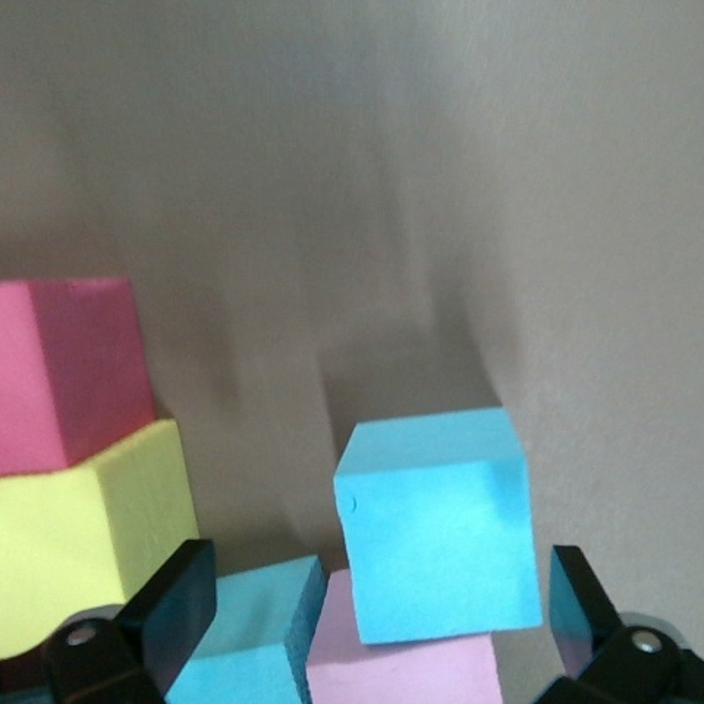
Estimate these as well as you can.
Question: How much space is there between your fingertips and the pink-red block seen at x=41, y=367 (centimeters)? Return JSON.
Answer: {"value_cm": 12.3}

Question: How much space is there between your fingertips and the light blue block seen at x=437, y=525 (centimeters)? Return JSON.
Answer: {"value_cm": 2.1}

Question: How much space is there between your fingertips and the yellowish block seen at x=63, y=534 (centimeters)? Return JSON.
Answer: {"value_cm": 10.4}

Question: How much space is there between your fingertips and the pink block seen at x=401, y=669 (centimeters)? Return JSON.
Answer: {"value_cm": 3.4}

